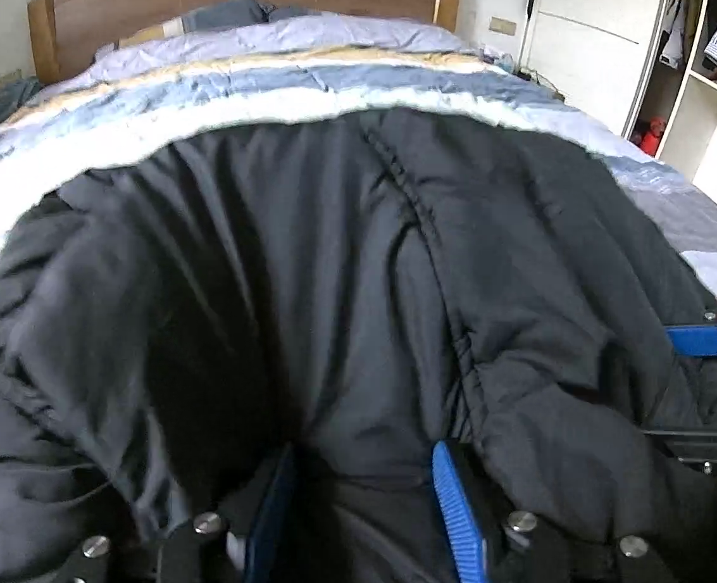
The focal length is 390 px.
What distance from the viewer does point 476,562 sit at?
60 mm

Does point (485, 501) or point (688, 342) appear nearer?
point (485, 501)

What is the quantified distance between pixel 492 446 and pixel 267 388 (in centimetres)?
7.4

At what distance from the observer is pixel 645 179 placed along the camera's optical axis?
1.671 ft

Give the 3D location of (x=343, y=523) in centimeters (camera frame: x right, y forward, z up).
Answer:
(-0.5, 9.9, -6.7)

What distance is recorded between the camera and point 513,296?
0.436 feet

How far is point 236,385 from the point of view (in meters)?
0.116

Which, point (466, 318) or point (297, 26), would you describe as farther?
point (297, 26)

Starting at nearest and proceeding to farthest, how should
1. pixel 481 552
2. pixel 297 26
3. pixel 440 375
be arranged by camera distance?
1. pixel 481 552
2. pixel 440 375
3. pixel 297 26

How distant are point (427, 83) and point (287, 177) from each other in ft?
2.495

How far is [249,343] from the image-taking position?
12.5 cm

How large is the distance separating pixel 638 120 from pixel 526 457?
186.2 centimetres

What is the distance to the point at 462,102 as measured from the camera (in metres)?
0.668

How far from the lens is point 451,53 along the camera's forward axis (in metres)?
1.187

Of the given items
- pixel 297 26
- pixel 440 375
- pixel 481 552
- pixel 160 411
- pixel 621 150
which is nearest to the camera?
pixel 481 552

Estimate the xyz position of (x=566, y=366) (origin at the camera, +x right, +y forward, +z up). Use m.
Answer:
(0.068, 0.113, -0.023)

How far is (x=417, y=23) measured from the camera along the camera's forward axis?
1258 mm

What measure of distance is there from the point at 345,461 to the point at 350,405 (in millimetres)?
19

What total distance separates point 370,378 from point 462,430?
0.035 m

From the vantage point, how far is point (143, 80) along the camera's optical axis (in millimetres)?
839

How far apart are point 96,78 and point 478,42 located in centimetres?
171.4

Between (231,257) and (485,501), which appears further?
(231,257)

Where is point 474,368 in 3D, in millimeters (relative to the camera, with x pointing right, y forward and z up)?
(40, 126, -26)
